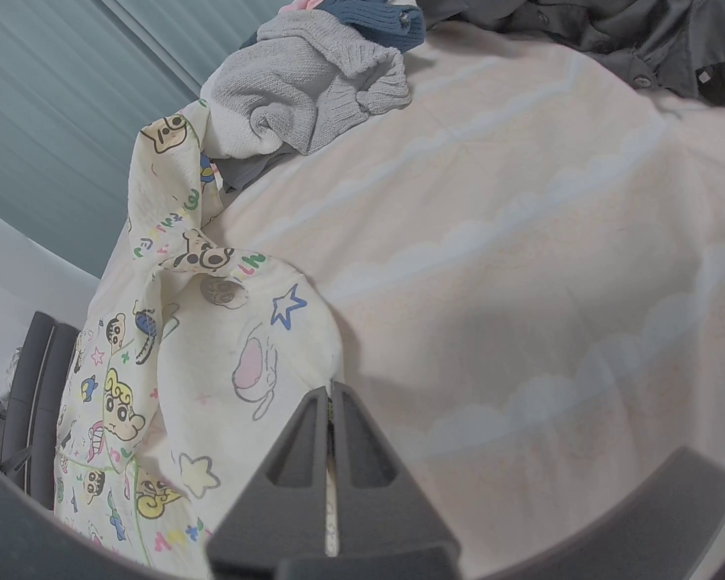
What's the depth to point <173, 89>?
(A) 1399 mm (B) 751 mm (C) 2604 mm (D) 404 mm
B
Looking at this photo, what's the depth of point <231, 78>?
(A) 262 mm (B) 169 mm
B
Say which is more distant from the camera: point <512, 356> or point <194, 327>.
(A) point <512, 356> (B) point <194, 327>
B
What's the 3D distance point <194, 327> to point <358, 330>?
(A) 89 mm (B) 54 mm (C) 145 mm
A
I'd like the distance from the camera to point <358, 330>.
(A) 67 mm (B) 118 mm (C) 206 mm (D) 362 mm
B
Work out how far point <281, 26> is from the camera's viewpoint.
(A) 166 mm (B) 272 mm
A
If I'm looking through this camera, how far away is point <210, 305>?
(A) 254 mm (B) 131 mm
B
